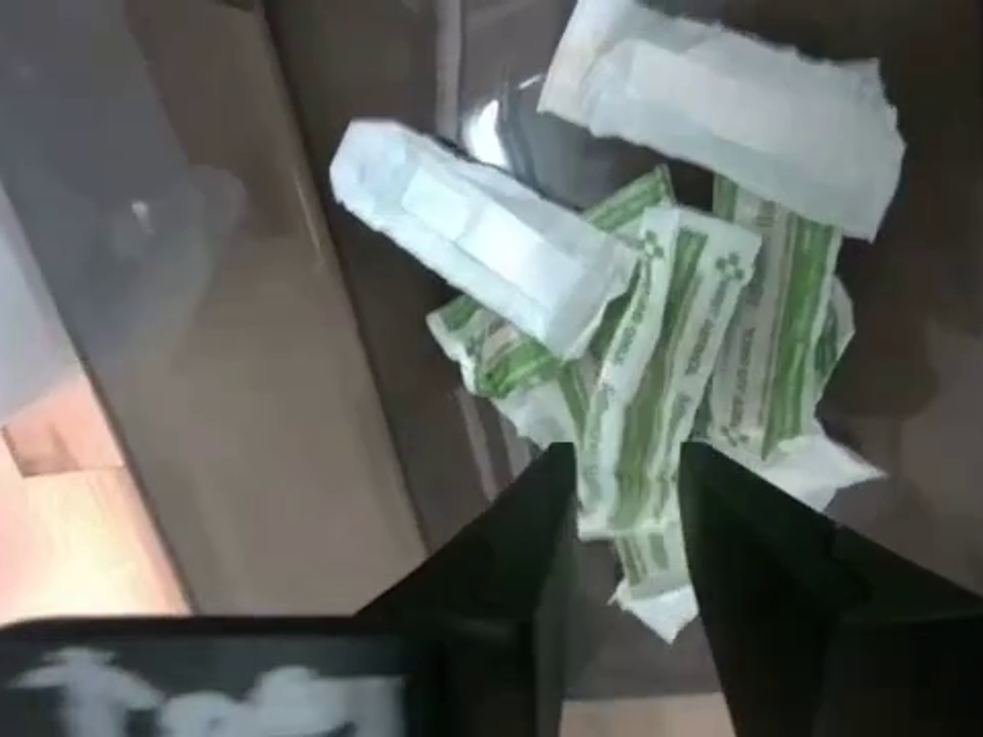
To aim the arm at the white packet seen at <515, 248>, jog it 2 centimeters left and 3 centimeters up.
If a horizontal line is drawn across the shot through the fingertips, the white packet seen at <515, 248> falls above it.
